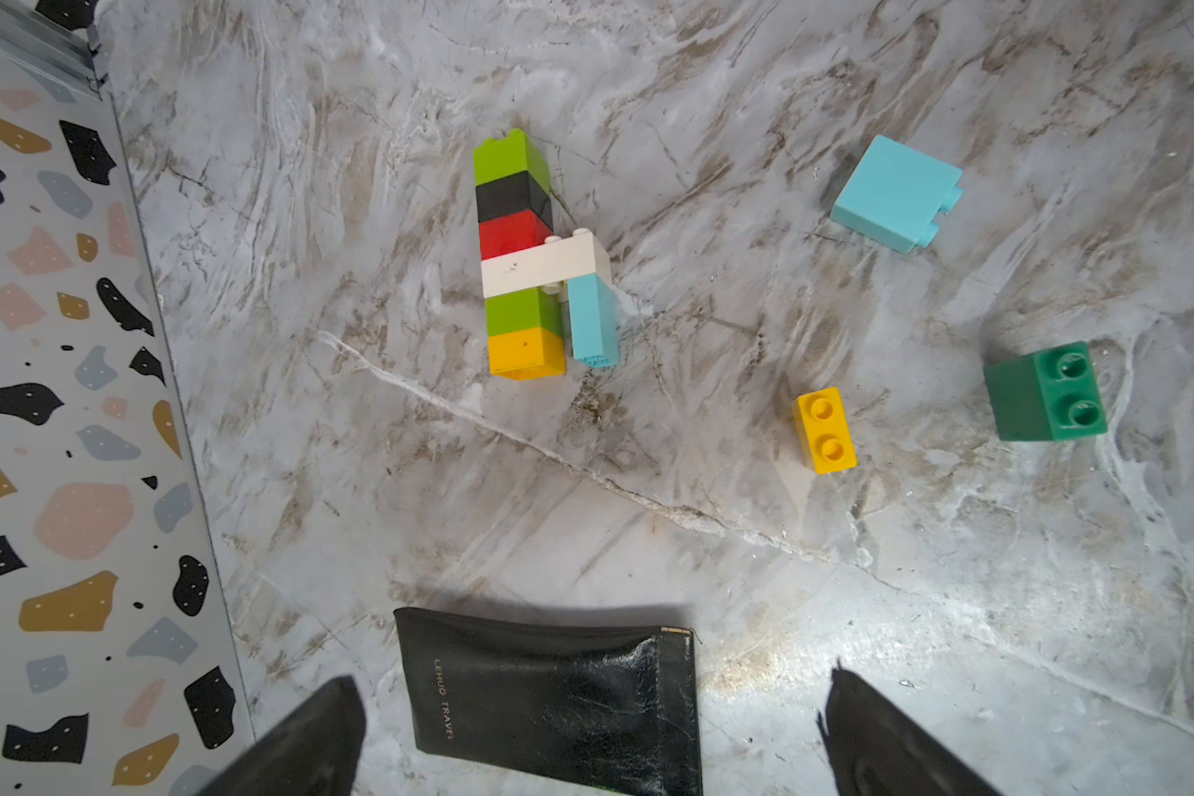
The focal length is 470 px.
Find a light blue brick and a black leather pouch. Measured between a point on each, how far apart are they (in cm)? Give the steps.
Light blue brick: at (899, 189), depth ≈ 20.7 cm
Black leather pouch: at (570, 704), depth ≈ 25.0 cm
Offset across the image ≈ 28.0 cm
Depth offset = 25.0 − 20.7 = 4.3 cm
Distance = √(offset across the image² + depth offset²) = √(28.0² + 4.3²) = 28.3 cm
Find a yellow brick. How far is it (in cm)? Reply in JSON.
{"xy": [820, 411], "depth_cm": 19.6}
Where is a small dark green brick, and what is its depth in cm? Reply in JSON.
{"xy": [1042, 386], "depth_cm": 17.4}
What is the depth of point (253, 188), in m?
0.354
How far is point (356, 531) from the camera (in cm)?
32.1
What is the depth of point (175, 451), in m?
0.437
